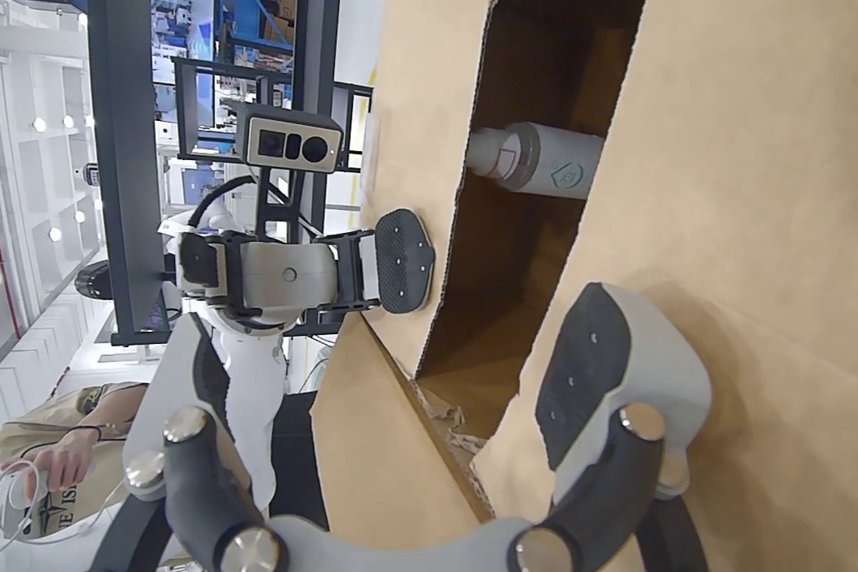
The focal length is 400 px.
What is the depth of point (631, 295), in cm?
9.1
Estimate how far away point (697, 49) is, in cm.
8.6
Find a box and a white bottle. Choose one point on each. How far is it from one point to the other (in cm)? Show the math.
Box: at (772, 189), depth ~ 7.5 cm
White bottle: at (529, 156), depth ~ 20.5 cm
Gap in the image plane ~ 4.7 cm
Depth gap = 20.5 - 7.5 = 13.0 cm
Distance = sqrt(gap in the image plane**2 + depth gap**2) = sqrt(4.7**2 + 13.0**2) = 13.8 cm
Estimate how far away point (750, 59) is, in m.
0.08
